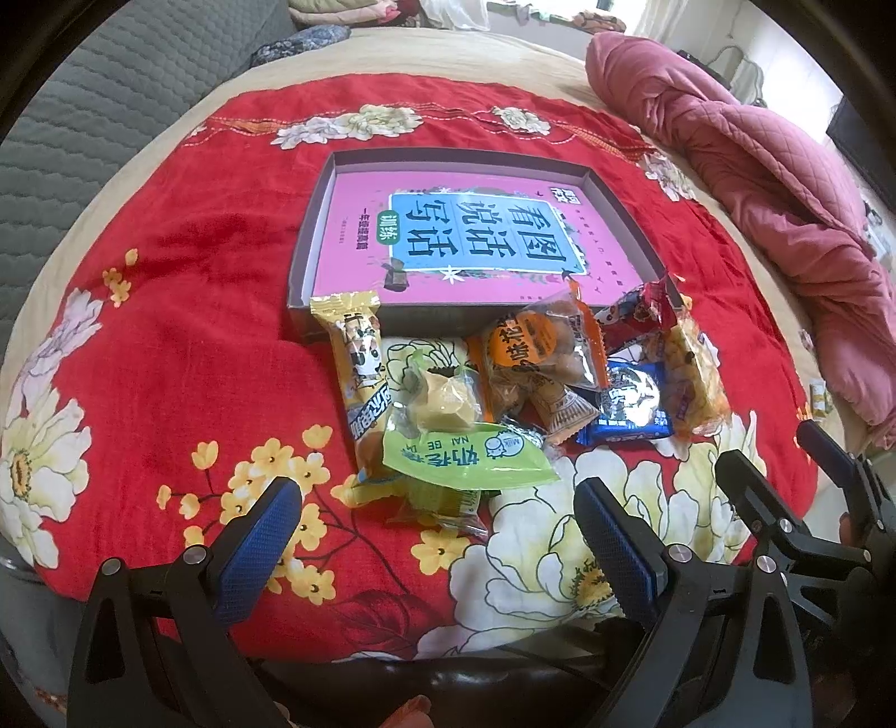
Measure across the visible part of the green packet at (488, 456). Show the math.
Actual span: about 7.6 cm
Opposite edges: (384, 454), (547, 458)
Apparent span = sqrt((547 - 384)^2 + (458 - 454)^2) = 163 px
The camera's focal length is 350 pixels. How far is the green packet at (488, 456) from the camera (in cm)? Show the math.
Depth = focal length * actual span / apparent span = 350 * 7.6 / 163 = 16.3 cm
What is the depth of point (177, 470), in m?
0.16
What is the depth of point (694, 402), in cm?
19.4
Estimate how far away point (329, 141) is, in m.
0.34
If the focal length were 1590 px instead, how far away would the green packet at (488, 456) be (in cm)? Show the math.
Depth = focal length * actual span / apparent span = 1590 * 7.6 / 163 = 74.1 cm
